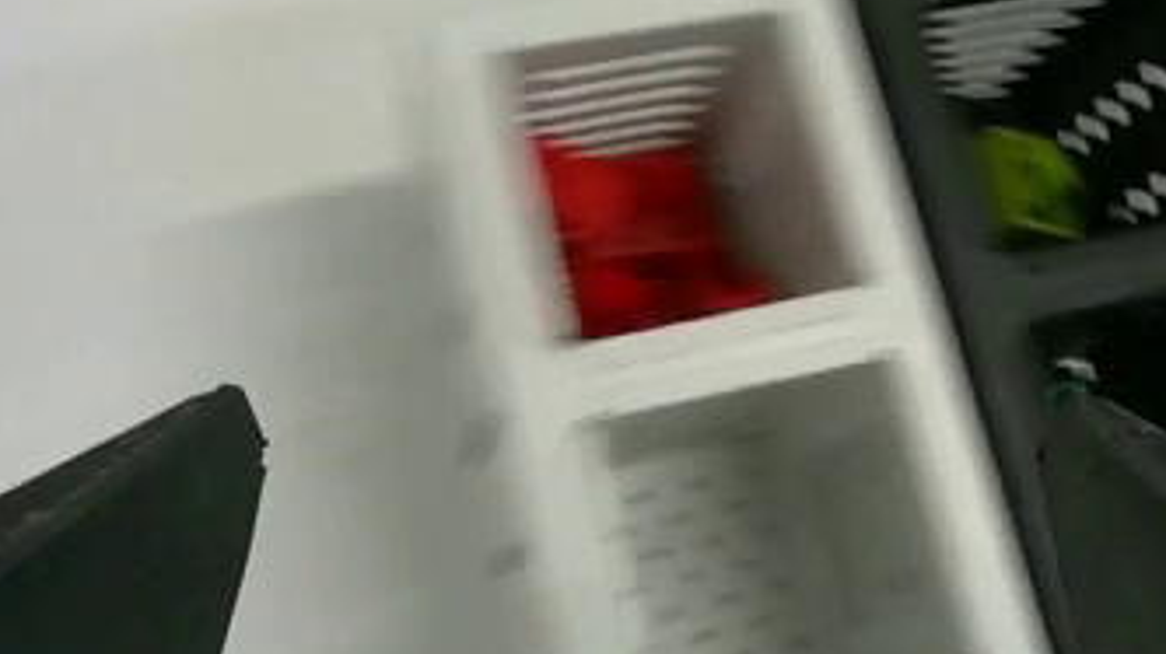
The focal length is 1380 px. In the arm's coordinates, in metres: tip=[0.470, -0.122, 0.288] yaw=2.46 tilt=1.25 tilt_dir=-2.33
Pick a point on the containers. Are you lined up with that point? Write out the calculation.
Containers: pixel (730, 351)
Going straight down, the gripper lands at: (470, 649)
Offset right in the picture ~ 0.048 m
Offset up in the picture ~ 0.055 m
Picture right, in the arm's axes = (cos(yaw), sin(yaw)) = (cos(2.46), sin(2.46)) = (-0.777, 0.630)
Picture up, in the arm's axes = (-sin(yaw), cos(yaw)) = (-0.630, -0.777)
Move = offset right * picture right + offset up * picture up = 0.048 * (-0.777, 0.630) + 0.055 * (-0.630, -0.777) = (-0.072, -0.012) m
New position = tip + move = (0.470, -0.122) + (-0.072, -0.012) = (0.398, -0.134) m
Distance to move = sqrt((-0.072)**2 + (-0.012)**2) = 0.073 m
Lined up (within 0.02 m)? 0.073 >= 0.02, so no
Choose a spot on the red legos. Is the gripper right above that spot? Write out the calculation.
Red legos: pixel (625, 236)
Going straight down, the gripper lands at: (470, 649)
Offset right in the picture ~ 0.034 m
Offset up in the picture ~ 0.106 m
Picture right, in the arm's axes = (cos(yaw), sin(yaw)) = (cos(2.46), sin(2.46)) = (-0.777, 0.630)
Picture up, in the arm's axes = (-sin(yaw), cos(yaw)) = (-0.630, -0.777)
Move = offset right * picture right + offset up * picture up = 0.034 * (-0.777, 0.630) + 0.106 * (-0.630, -0.777) = (-0.093, -0.061) m
New position = tip + move = (0.470, -0.122) + (-0.093, -0.061) = (0.377, -0.183) m
Distance to move = sqrt((-0.093)**2 + (-0.061)**2) = 0.111 m
Lined up (within 0.02 m)? 0.111 >= 0.02, so no
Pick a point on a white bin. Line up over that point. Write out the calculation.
White bin: pixel (807, 166)
Going straight down, the gripper lands at: (470, 649)
Offset right in the picture ~ 0.073 m
Offset up in the picture ~ 0.109 m
Picture right, in the arm's axes = (cos(yaw), sin(yaw)) = (cos(2.46), sin(2.46)) = (-0.777, 0.630)
Picture up, in the arm's axes = (-sin(yaw), cos(yaw)) = (-0.630, -0.777)
Move = offset right * picture right + offset up * picture up = 0.073 * (-0.777, 0.630) + 0.109 * (-0.630, -0.777) = (-0.125, -0.039) m
New position = tip + move = (0.470, -0.122) + (-0.125, -0.039) = (0.345, -0.161) m
Distance to move = sqrt((-0.125)**2 + (-0.039)**2) = 0.131 m
Lined up already (within 0.02 m)? 0.131 >= 0.02, so no
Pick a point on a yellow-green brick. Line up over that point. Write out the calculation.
Yellow-green brick: pixel (1031, 183)
Going straight down, the gripper lands at: (470, 649)
Offset right in the picture ~ 0.157 m
Offset up in the picture ~ 0.131 m
Picture right, in the arm's axes = (cos(yaw), sin(yaw)) = (cos(2.46), sin(2.46)) = (-0.777, 0.630)
Picture up, in the arm's axes = (-sin(yaw), cos(yaw)) = (-0.630, -0.777)
Move = offset right * picture right + offset up * picture up = 0.157 * (-0.777, 0.630) + 0.131 * (-0.630, -0.777) = (-0.205, -0.003) m
New position = tip + move = (0.470, -0.122) + (-0.205, -0.003) = (0.265, -0.125) m
Distance to move = sqrt((-0.205)**2 + (-0.003)**2) = 0.205 m
Lined up already (within 0.02 m)? 0.205 >= 0.02, so no
